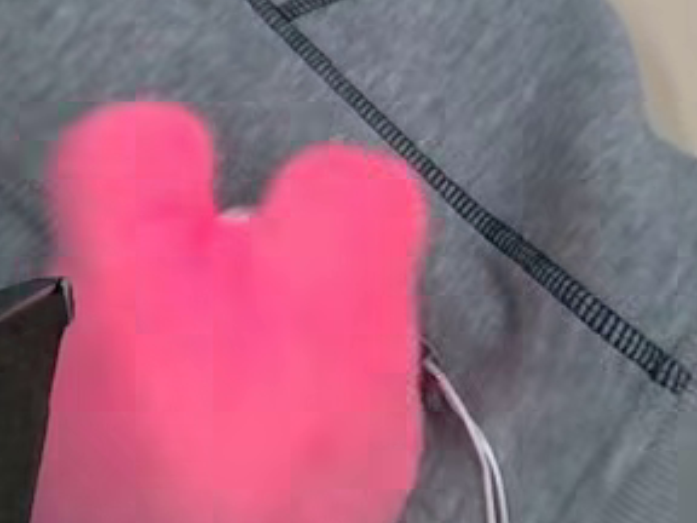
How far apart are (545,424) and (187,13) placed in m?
0.10

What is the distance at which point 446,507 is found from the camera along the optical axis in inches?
6.57

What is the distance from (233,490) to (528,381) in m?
0.06

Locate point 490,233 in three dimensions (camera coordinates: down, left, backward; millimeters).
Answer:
(-6, -27, -186)

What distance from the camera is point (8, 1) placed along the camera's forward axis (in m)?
0.17

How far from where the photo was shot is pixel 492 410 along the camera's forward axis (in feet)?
0.57

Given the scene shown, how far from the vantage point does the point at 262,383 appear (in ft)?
0.46

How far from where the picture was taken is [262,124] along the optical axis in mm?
184

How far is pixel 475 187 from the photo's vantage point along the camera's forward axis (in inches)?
7.43

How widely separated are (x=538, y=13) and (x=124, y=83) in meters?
0.09

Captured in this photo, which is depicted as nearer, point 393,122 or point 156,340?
point 156,340

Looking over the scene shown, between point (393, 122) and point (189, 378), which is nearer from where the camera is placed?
point (189, 378)

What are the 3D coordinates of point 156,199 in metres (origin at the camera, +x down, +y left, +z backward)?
(-0.009, 0.029, -0.144)

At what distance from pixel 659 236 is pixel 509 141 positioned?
0.03 metres

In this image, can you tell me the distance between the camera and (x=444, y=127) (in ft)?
0.63

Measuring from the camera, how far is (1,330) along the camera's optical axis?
0.08 m

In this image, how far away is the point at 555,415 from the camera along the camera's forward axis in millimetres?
173

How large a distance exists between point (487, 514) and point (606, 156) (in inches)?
2.81

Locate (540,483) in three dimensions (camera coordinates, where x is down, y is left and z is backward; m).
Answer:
(0.038, -0.033, -0.171)

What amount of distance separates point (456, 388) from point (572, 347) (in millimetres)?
22
